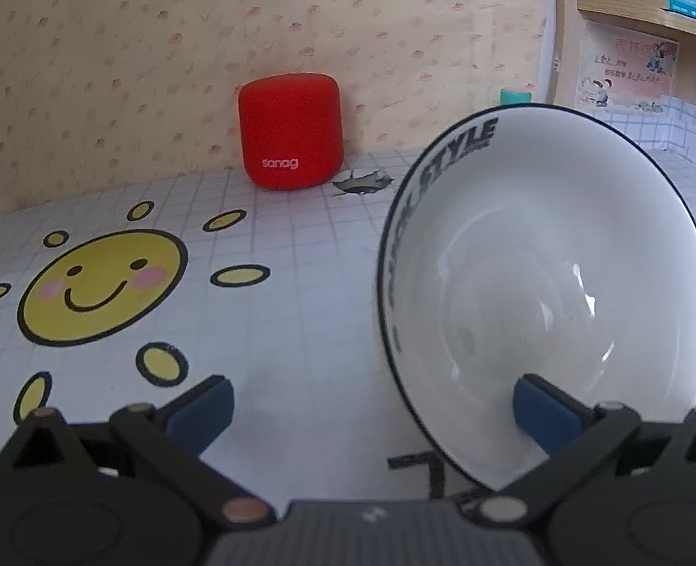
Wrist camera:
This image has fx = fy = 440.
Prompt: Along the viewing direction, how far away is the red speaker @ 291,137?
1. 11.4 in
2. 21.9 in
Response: 1

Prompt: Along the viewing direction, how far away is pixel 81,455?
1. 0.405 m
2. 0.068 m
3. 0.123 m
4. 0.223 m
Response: 2

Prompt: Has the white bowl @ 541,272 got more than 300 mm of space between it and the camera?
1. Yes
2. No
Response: 2

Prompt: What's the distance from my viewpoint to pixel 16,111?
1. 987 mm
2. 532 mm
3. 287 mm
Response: 3

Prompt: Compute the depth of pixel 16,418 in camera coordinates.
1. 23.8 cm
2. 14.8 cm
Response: 2

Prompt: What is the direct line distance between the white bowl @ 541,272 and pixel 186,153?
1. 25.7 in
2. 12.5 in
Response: 2

